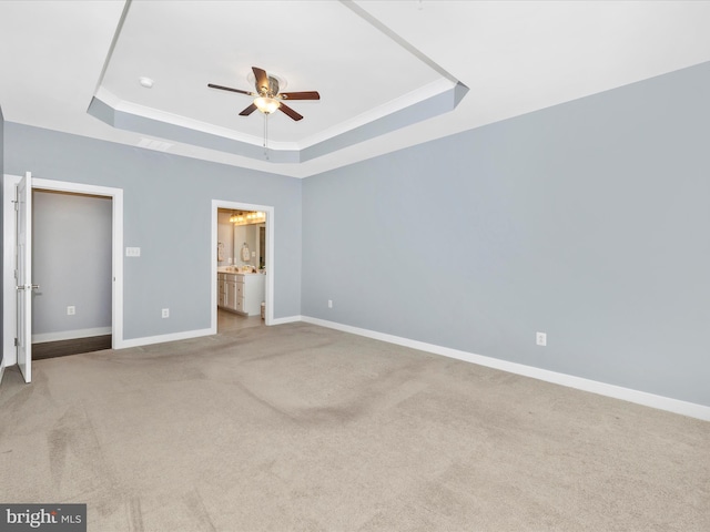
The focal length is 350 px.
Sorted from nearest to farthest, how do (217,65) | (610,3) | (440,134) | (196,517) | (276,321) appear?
(196,517) < (610,3) < (217,65) < (440,134) < (276,321)

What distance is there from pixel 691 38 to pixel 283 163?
459 centimetres

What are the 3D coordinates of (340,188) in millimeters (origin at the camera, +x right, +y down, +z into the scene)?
(-246, -1266, 5719)

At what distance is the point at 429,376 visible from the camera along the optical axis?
3600mm

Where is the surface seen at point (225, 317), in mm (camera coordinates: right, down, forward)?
(-2573, 1027, 6934)

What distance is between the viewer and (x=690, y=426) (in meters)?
2.55

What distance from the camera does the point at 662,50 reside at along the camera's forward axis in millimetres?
2510

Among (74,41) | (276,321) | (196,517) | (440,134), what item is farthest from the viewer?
(276,321)

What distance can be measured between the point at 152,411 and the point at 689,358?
4229mm

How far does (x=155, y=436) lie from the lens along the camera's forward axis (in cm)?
235

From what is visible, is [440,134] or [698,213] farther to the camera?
[440,134]

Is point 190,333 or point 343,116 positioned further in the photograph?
point 190,333

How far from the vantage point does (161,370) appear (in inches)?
145

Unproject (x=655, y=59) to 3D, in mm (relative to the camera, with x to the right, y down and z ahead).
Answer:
(2255, -1555, 2617)

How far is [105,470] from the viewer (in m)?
1.97

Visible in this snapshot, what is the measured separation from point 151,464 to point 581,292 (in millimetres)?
3642

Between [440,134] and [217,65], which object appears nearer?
[217,65]

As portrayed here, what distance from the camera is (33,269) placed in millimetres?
4949

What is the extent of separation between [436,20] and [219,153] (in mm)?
3627

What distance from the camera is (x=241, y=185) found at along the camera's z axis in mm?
5645

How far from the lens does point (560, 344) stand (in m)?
3.39

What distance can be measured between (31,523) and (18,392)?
6.75 ft

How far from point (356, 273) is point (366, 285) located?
0.91 ft
